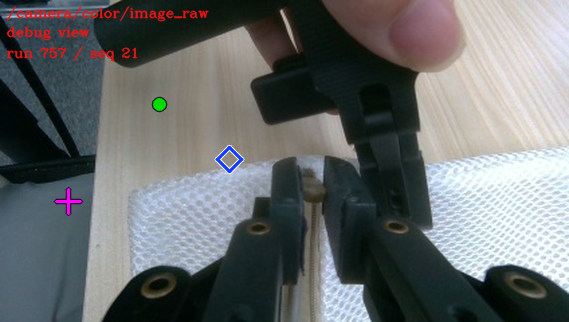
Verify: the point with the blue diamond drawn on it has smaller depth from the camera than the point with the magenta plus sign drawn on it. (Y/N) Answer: Y
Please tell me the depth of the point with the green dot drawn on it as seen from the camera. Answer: The camera is 18.2 cm from the point with the green dot drawn on it.
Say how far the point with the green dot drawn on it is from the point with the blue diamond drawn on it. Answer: 5.9 cm or so.
